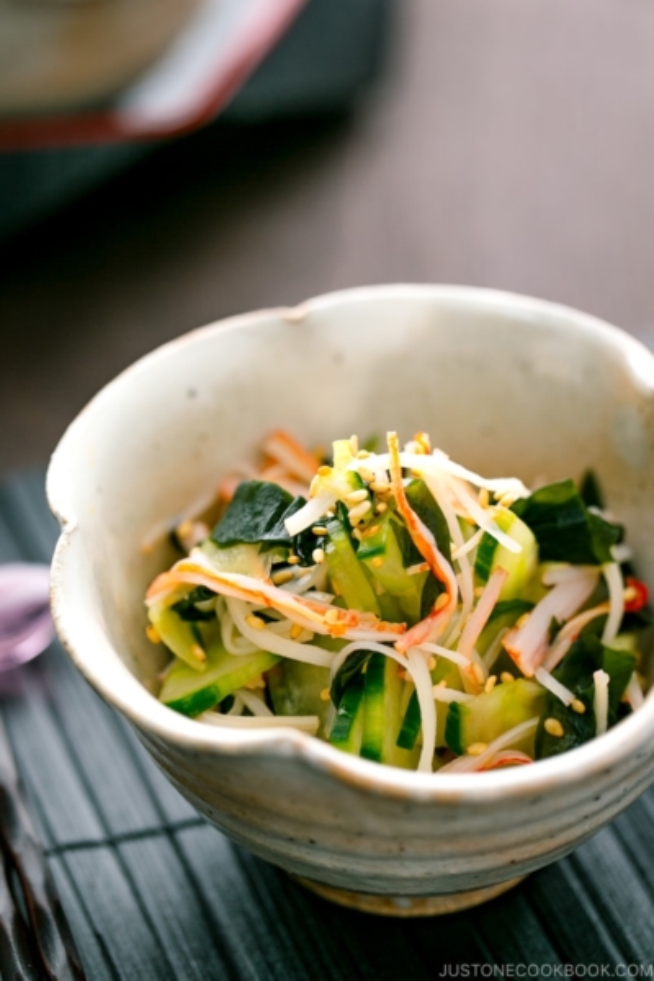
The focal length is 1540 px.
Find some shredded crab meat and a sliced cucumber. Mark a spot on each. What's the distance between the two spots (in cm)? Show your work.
Shredded crab meat: pixel (273, 600), depth ~ 27.0 cm
Sliced cucumber: pixel (211, 679), depth ~ 28.0 cm
Offset across the image ~ 1.9 cm
Depth offset = 28.0 - 27.0 = 1.0 cm
Straight-line distance = sqrt(offset across the image**2 + depth offset**2) = sqrt(1.9**2 + 1.0**2) = 2.1 cm
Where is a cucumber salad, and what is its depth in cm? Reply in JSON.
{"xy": [401, 607], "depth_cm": 27.8}
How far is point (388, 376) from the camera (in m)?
0.33
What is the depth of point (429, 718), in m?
0.27
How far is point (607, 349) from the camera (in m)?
0.31
